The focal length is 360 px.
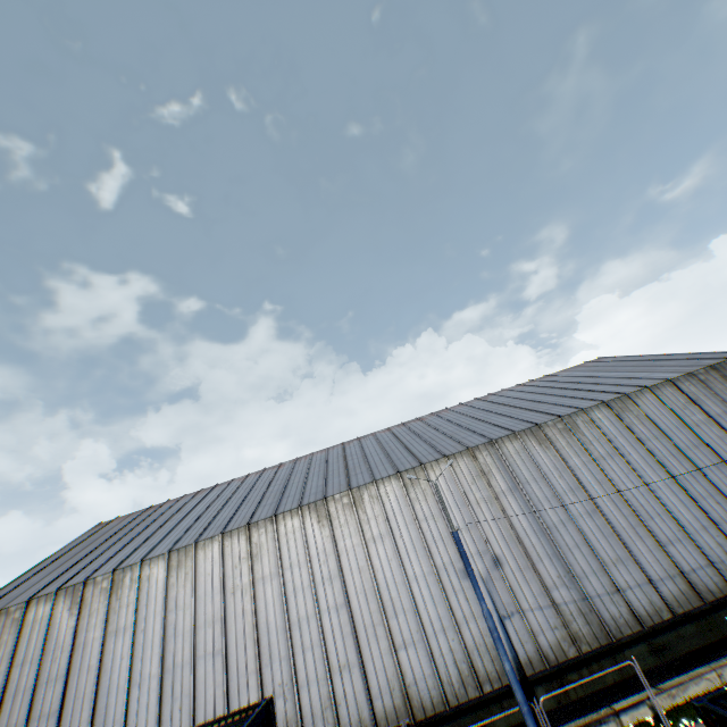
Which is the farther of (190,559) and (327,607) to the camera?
(190,559)

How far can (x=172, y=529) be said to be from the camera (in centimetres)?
2295

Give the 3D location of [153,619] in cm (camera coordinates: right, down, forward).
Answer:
(-1009, 1233, 1750)

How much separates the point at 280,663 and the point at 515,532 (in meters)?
12.2

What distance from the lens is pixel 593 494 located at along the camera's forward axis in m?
18.5

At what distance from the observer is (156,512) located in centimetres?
2880

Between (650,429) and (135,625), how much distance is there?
28440 mm

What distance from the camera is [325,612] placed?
16766mm

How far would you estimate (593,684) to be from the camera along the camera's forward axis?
14289 mm

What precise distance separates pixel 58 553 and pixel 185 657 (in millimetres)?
16582

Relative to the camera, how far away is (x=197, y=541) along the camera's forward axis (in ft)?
64.5

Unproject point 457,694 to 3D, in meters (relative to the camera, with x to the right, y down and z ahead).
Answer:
(3.73, 13.18, 14.47)

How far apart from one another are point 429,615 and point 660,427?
1608 cm

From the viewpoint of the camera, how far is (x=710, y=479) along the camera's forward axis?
59.4 ft

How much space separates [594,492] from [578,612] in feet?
18.6

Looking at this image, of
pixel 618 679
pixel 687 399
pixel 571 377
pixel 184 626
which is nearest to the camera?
pixel 618 679

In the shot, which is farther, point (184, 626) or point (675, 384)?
point (675, 384)

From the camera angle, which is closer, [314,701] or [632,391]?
[314,701]

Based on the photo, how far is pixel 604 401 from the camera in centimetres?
2153

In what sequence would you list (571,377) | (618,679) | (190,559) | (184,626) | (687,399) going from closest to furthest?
1. (618,679)
2. (184,626)
3. (190,559)
4. (687,399)
5. (571,377)

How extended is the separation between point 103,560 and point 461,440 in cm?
2245

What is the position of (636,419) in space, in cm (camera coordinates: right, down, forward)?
(1555, 320, 2069)

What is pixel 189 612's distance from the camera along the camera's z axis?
17.5 meters
